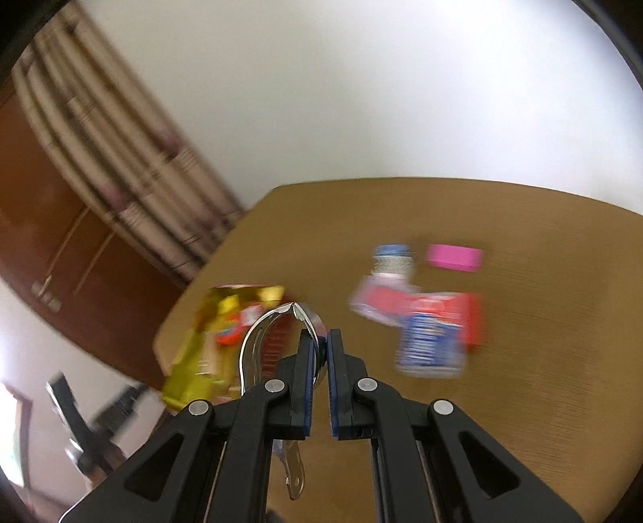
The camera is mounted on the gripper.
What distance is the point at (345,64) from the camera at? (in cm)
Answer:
32.8 centimetres
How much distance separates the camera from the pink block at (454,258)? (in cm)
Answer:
29.2 centimetres
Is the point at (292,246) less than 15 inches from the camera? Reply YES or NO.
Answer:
NO
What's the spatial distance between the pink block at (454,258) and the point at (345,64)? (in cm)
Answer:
38.5 centimetres
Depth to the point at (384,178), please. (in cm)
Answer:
49.2 centimetres
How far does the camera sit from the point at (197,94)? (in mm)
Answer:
570 millimetres
